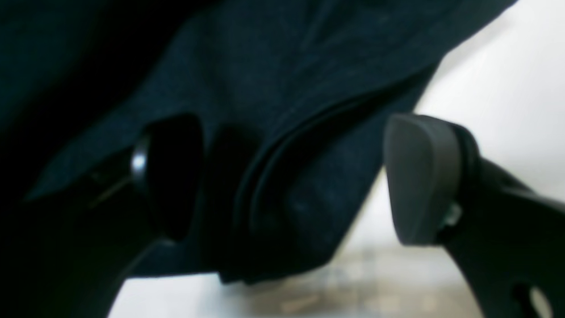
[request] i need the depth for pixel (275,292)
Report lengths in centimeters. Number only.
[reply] 14.1
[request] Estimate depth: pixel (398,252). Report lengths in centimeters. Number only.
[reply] 13.6
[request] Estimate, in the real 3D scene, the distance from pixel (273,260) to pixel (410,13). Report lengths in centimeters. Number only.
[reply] 13.3
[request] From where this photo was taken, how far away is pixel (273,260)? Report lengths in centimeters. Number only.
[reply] 13.7
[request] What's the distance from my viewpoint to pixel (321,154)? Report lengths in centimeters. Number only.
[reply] 14.4
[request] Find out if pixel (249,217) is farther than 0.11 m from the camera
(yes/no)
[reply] yes
